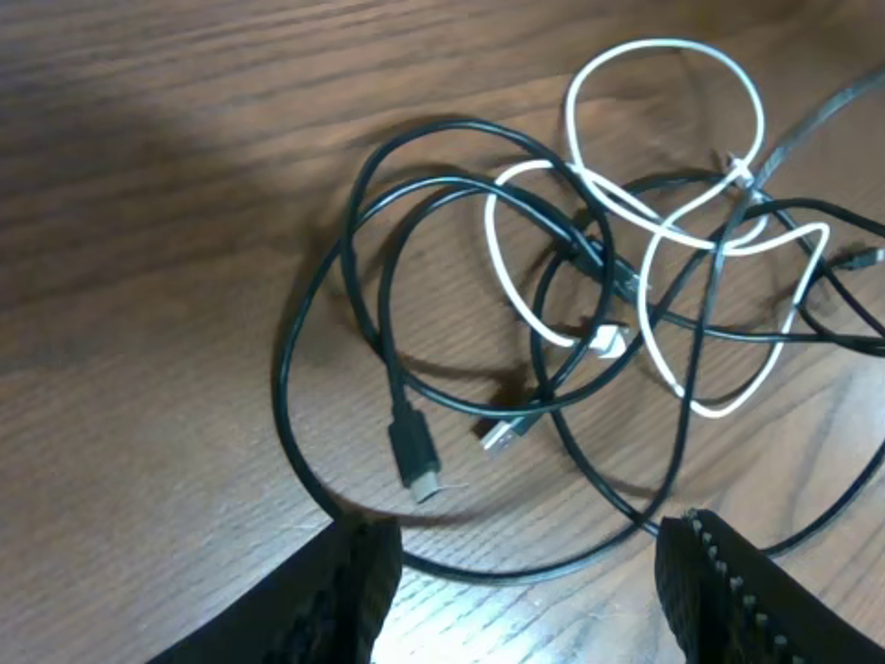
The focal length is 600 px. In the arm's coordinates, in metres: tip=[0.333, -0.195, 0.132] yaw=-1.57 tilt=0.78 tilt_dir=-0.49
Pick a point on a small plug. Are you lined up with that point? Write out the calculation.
Small plug: at (419, 463)
Going straight down, the gripper lands at: (367, 495)
Gap right in the picture ≈ 0.017 m
Gap up in the picture ≈ 0.011 m
Picture right, in the arm's axes = (cos(yaw), sin(yaw)) = (cos(-1.57), sin(-1.57)) = (0.001, -1.000)
Picture up, in the arm's axes = (-sin(yaw), cos(yaw)) = (1.000, 0.001)
Move = gap right · picture right + gap up · picture up = 0.017 · (0.001, -1.000) + 0.011 · (1.000, 0.001) = (0.011, -0.017) m
Target = tip + move = (0.333, -0.195) + (0.011, -0.017) = (0.344, -0.212) m
Distance to move = √(0.011² + (-0.017)²) = 0.02025 m
Lined up (within 0.02 m)? 0.02025 ≥ 0.02, so no
